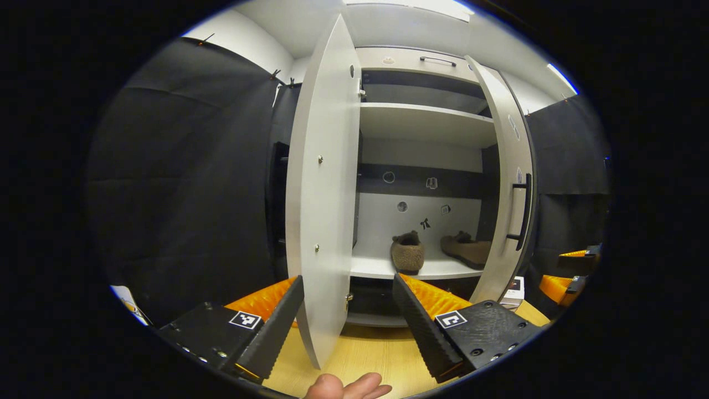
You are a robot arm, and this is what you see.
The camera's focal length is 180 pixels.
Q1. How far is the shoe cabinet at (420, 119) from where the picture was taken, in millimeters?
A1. 426 mm.

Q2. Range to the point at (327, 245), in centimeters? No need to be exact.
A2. 21 cm.

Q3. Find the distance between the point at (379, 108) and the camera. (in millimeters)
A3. 393 mm.

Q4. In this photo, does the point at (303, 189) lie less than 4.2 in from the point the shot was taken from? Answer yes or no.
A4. No.

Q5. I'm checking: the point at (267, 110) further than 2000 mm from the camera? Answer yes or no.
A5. No.

